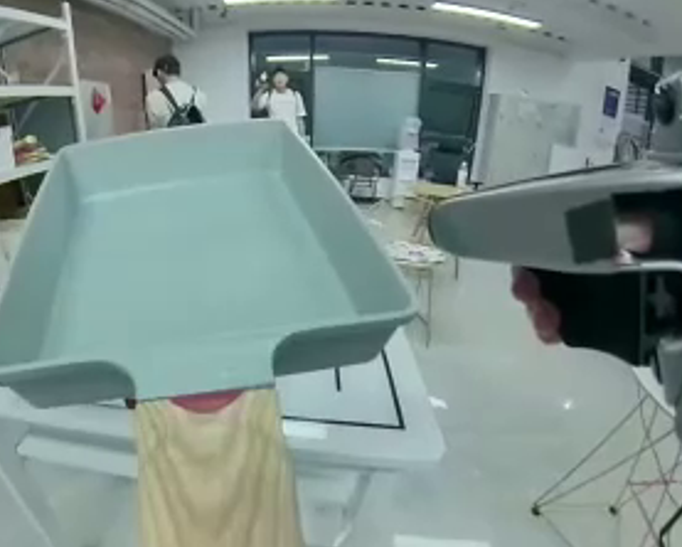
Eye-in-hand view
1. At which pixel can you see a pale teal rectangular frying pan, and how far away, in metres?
column 185, row 269, 0.16 m
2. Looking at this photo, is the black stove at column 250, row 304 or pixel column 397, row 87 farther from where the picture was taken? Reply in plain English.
No black stove in view, so I can't say.
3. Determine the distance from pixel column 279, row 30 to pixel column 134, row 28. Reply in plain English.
That's roughly 2.17 m.
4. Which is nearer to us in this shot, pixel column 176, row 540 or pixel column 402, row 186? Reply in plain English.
Pixel column 176, row 540 is in front.
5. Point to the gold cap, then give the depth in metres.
I can't answer that: there isn't a gold cap in the photo.
